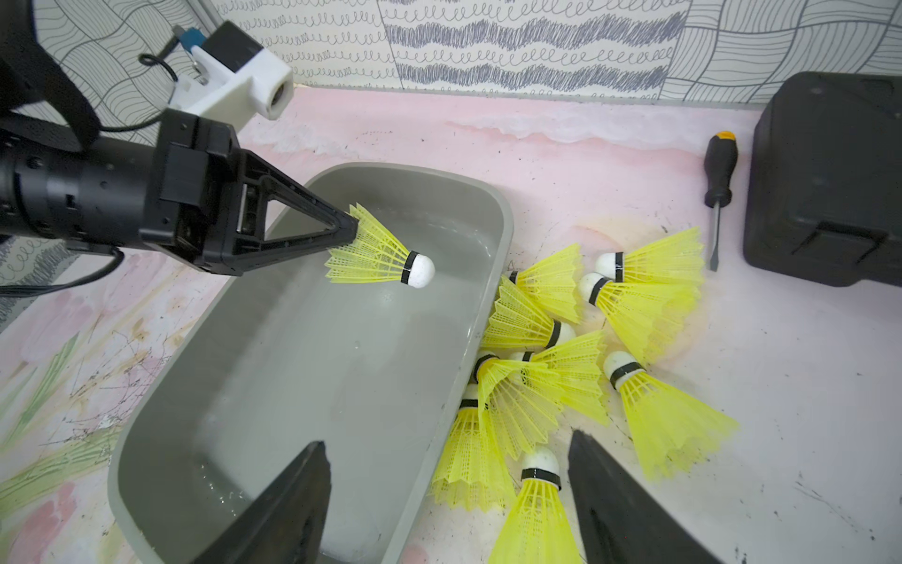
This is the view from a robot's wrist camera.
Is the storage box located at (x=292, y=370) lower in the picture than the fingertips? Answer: No.
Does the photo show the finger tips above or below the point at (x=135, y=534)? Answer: In the photo, the finger tips are above the point at (x=135, y=534).
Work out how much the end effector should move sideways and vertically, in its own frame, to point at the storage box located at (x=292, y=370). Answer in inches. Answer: You'd move 6.2 inches to the left and 5.3 inches down.
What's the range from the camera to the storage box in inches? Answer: 12.6 inches.
